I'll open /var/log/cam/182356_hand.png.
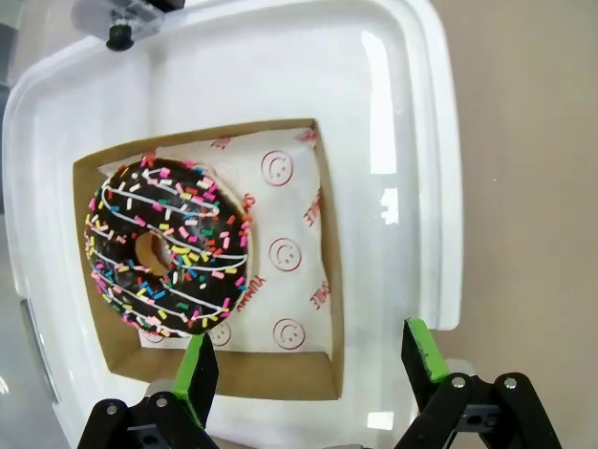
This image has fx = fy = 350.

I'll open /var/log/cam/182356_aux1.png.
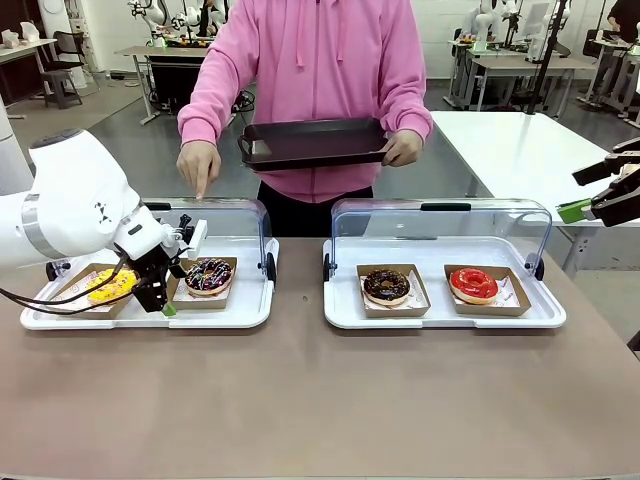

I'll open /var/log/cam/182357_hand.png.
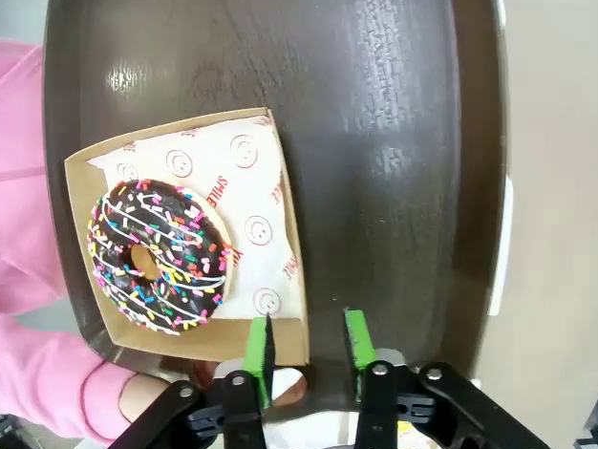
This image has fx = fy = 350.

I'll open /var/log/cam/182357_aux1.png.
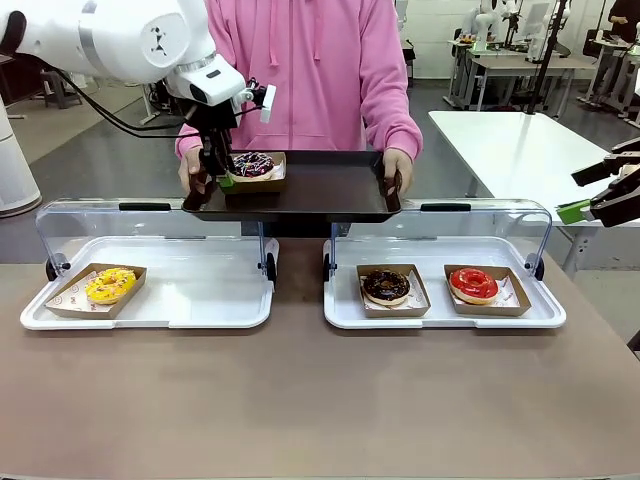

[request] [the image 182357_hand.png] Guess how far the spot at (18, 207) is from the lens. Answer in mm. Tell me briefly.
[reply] Looks like 311 mm.
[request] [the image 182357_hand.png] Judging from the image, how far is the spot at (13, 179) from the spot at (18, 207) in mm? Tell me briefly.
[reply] Approximately 35 mm.
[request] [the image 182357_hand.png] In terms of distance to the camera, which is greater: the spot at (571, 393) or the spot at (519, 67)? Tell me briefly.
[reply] My answer is the spot at (571, 393).
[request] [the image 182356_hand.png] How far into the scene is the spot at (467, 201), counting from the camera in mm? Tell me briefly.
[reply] I'd say 163 mm.
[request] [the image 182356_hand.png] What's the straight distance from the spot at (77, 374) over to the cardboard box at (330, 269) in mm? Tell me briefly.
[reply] It's about 235 mm.
